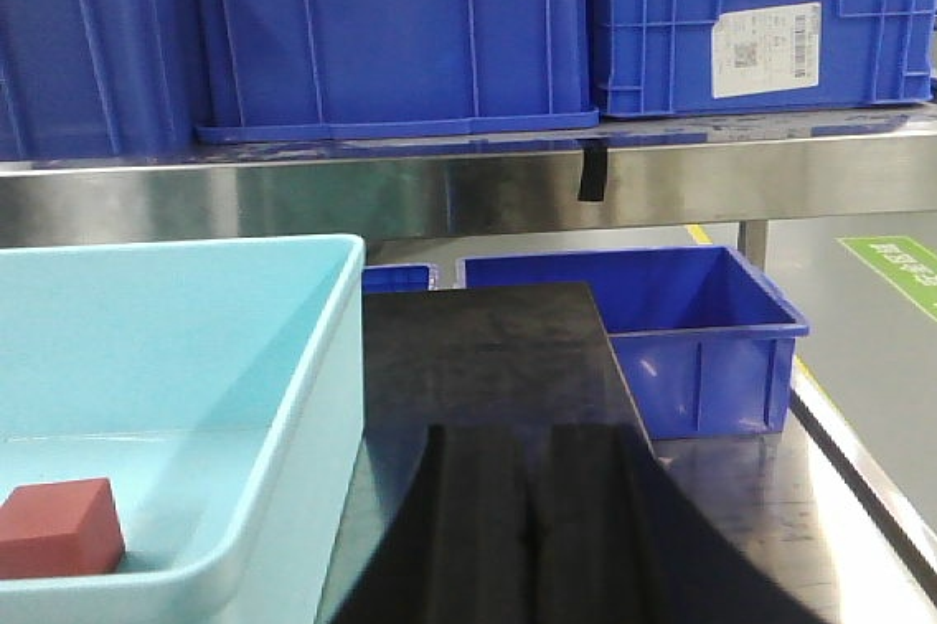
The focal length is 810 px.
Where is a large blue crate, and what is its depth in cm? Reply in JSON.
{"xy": [393, 30], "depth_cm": 70.7}
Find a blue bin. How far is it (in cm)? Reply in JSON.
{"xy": [720, 330], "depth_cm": 107.8}
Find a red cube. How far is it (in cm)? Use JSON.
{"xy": [60, 529], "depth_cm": 29.1}
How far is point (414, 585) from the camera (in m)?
0.082
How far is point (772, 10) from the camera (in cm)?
73.5
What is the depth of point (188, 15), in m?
0.680
